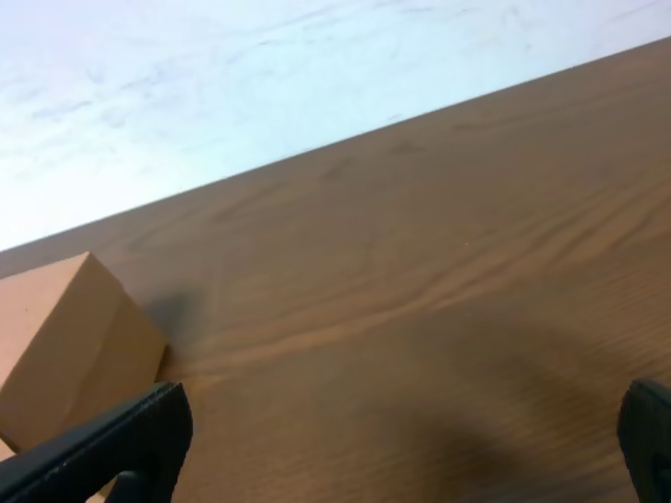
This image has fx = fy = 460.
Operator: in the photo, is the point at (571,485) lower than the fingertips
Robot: yes
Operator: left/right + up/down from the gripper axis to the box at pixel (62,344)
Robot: left: 20.1 centimetres; down: 9.0 centimetres
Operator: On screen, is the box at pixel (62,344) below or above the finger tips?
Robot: above
